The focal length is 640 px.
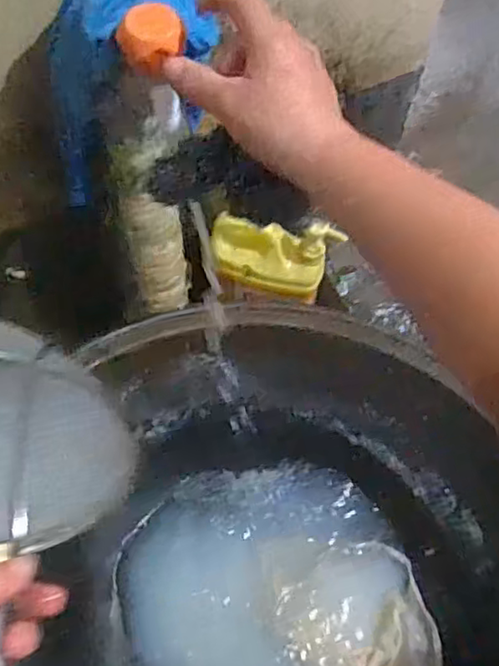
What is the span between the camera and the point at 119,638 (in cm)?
68.7

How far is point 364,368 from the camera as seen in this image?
794 millimetres

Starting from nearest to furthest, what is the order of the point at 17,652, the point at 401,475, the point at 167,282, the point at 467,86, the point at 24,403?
the point at 17,652
the point at 24,403
the point at 167,282
the point at 401,475
the point at 467,86

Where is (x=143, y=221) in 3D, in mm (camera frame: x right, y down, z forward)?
(-102, -108, 606)

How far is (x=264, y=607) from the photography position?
2.433ft

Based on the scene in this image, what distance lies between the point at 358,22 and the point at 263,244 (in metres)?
0.275

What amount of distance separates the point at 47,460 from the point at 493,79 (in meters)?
1.074

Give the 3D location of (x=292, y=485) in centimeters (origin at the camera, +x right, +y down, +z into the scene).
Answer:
(5.4, 18.8, 80.5)

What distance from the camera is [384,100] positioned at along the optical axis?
81.9 cm

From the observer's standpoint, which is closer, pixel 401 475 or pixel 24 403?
pixel 24 403

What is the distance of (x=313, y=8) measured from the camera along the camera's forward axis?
0.642m

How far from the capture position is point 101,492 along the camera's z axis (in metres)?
0.413

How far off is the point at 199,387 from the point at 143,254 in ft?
0.668

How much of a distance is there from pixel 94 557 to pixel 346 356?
37.4 cm

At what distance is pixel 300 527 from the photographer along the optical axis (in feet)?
2.559

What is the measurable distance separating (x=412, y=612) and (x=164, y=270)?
18.18 inches

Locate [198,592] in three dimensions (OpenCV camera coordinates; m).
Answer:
(-0.057, 0.292, 0.739)

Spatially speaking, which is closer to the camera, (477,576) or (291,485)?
(477,576)

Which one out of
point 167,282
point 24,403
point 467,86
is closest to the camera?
point 24,403

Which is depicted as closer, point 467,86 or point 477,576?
point 477,576

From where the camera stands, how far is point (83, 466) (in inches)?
16.16

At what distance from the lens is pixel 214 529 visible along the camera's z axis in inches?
30.58

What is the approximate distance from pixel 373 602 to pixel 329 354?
288 mm
